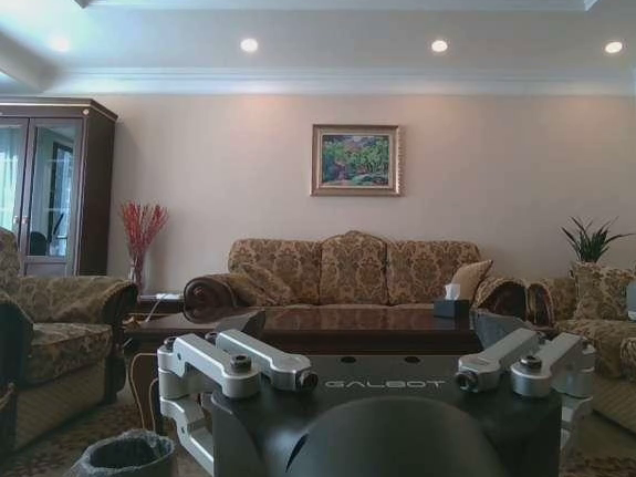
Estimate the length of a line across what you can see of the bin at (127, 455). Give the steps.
Physical span ≈ 23.0 cm
Edge pixels: (82, 455), (173, 455)
Span in pixels = 173 - 82 = 91 px
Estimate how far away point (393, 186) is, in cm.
391.8
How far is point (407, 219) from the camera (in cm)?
389.1
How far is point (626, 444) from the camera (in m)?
1.837
